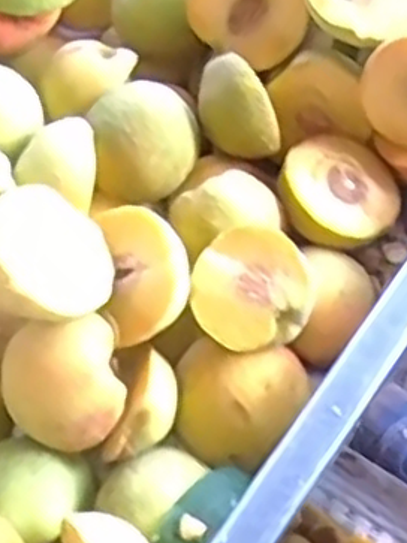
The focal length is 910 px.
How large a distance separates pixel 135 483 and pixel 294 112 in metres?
0.205

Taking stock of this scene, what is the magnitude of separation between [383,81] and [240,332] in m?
0.151

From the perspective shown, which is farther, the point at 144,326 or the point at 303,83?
the point at 303,83

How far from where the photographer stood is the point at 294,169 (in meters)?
0.471

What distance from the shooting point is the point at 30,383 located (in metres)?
0.413

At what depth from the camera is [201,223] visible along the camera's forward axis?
448mm

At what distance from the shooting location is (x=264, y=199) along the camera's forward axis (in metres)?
0.463

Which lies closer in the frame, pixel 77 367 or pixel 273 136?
pixel 77 367

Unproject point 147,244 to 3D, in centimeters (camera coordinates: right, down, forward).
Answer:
(-2.6, -1.3, 42.6)

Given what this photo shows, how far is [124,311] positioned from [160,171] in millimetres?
82

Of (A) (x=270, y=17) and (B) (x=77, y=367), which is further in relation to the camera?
(A) (x=270, y=17)

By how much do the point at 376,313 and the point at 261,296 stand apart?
54 mm

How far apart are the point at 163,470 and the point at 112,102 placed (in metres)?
0.185

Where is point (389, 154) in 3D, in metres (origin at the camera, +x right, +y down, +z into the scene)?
(0.100, -0.063, 0.483)

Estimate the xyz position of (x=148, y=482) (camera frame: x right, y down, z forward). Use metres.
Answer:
(-0.024, 0.094, 0.418)

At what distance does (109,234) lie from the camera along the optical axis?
0.437 metres

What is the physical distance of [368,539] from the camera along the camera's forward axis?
2.141 ft

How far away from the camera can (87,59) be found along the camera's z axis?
19.66 inches

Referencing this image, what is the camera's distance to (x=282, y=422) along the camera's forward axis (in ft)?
1.411

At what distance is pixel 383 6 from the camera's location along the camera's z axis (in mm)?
461

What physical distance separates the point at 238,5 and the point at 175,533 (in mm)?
273
